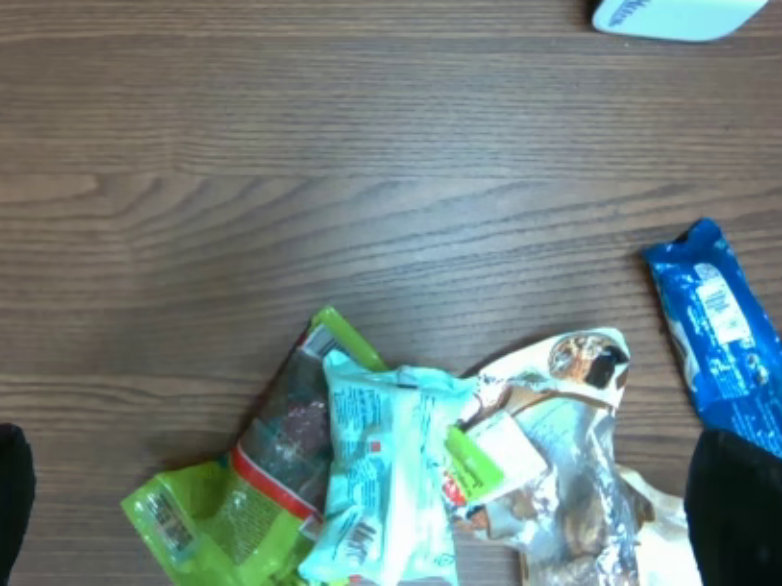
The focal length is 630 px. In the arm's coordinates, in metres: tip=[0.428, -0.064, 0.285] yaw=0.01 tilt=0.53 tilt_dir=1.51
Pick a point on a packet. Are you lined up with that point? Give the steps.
Packet: pixel (740, 375)
Spot straight below the gripper: (330, 330)
Offset right in the image ~ 0.239 m
Offset up in the image ~ -0.022 m
Image right, in the arm's axes = (cos(yaw), sin(yaw)) = (cos(0.01), sin(0.01)) = (1.000, 0.010)
Image up, in the arm's axes = (-sin(yaw), cos(yaw)) = (-0.010, 1.000)
Move = offset right * image right + offset up * image up = 0.239 * (1.000, 0.010) + (-0.022) * (-0.010, 1.000) = (0.239, -0.020) m
Target = tip + move = (0.428, -0.064) + (0.239, -0.020) = (0.667, -0.084) m
Length of the move = sqrt(0.239**2 + (-0.020)**2) = 0.240 m
Lined up (within 0.02 m)? 0.240 >= 0.02, so no
